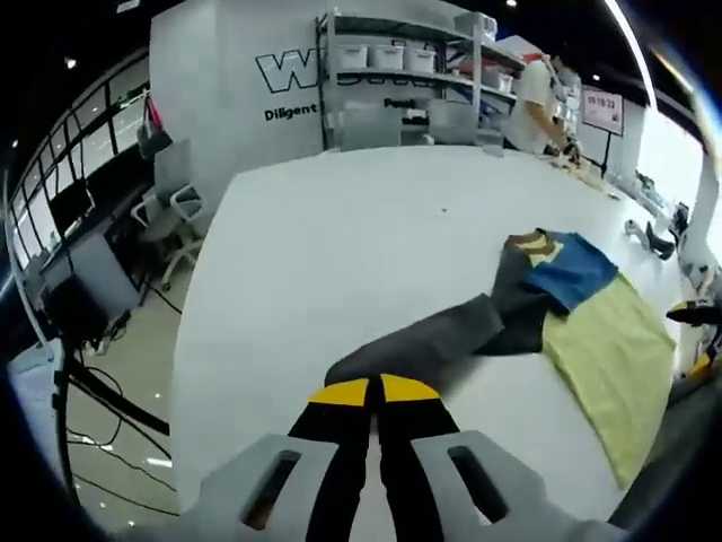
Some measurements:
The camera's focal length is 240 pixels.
How far is pixel column 363, row 246 from pixel column 161, row 264? [millimeters] Tell me briefly.

About 2084 millimeters apart.

What depth does the camera see pixel column 161, row 264 at? [millimeters] Tell me briefly.

Estimated at 1492 millimeters.

Which lies at a shorter distance from the camera: pixel column 382, row 226 or pixel column 534, row 136? Answer in a sentence.

Pixel column 382, row 226 is nearer the lens.

What's the straight distance from pixel column 534, row 136 over to pixel column 221, row 127? [millimeters] Tell me briefly.

About 2558 millimeters apart.

Any idea how far pixel column 384, row 198 is from pixel column 382, row 226? [millimeters] Tell me briefly.

Estimated: 119 millimeters.

In this picture, how far from the camera is pixel column 499, row 113? [millimeters] Tell me briefly.

Maybe 2522 millimeters.

I'd like the distance from the camera to pixel column 221, row 127. [millimeters] Answer in a sentence.

Pixel column 221, row 127 sits about 1669 millimeters away.

Please identify which of pixel column 384, row 198 and pixel column 363, row 246 is nearest the camera. Answer in a sentence.

Pixel column 363, row 246 is closer.

